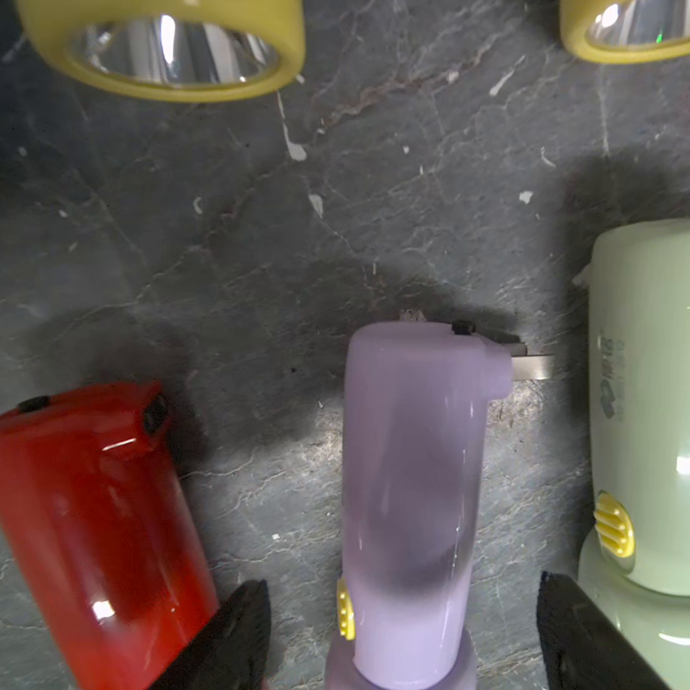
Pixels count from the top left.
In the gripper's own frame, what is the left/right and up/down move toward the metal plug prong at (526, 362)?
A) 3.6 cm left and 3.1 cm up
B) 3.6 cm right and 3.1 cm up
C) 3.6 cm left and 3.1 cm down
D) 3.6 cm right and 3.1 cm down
B
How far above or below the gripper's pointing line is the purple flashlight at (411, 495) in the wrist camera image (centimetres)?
1.8 cm up.
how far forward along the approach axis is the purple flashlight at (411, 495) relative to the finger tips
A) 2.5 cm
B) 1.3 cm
B
